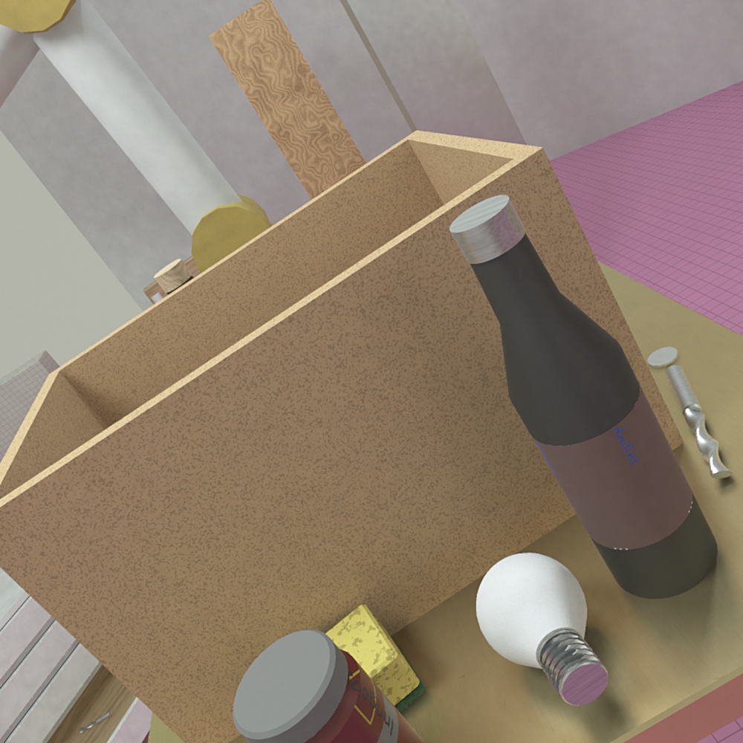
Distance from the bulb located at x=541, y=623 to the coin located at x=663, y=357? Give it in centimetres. distance from the coin located at x=663, y=357 to the bulb located at x=541, y=623 is roughly 28.0 cm
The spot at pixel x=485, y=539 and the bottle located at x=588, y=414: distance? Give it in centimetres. In the real scene, the spot at pixel x=485, y=539 and the bottle located at x=588, y=414 are separated by 16.3 cm, point to point.
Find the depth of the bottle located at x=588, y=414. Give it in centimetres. The distance from the camera to the bottle located at x=588, y=414 comes out to 35.6 cm.
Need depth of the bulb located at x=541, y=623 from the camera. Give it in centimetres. Seen from the camera, the bulb located at x=541, y=623 lies at a depth of 38.1 cm.
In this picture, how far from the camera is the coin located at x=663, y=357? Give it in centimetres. The distance between the lens and the coin located at x=663, y=357 is 58.1 cm.
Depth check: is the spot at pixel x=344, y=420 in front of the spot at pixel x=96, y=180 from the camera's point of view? Yep.
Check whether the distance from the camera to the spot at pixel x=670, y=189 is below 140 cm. Nope.
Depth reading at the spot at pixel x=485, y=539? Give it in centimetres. The spot at pixel x=485, y=539 sits 49.0 cm from the camera.
